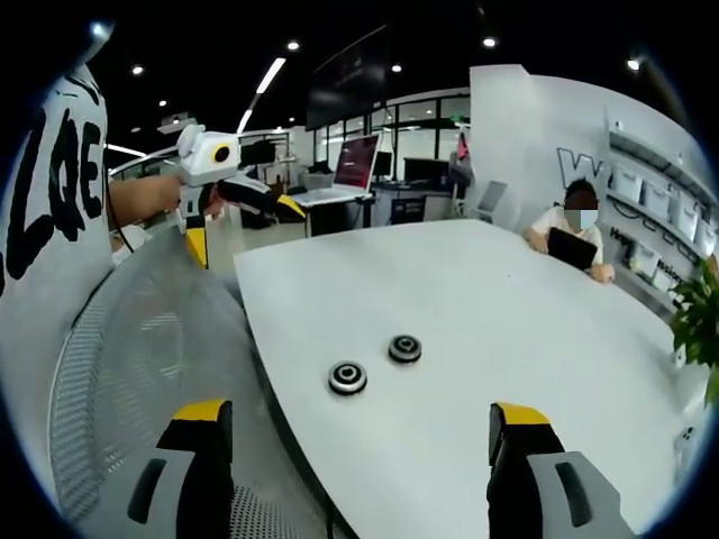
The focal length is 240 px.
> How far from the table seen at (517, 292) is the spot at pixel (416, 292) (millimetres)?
257 mm
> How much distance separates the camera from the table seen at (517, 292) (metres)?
0.468 m
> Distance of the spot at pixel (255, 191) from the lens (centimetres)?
27.5 cm
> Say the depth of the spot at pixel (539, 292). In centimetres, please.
47.5 cm
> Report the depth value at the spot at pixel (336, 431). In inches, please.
8.1 in
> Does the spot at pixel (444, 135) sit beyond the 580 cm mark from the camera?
No
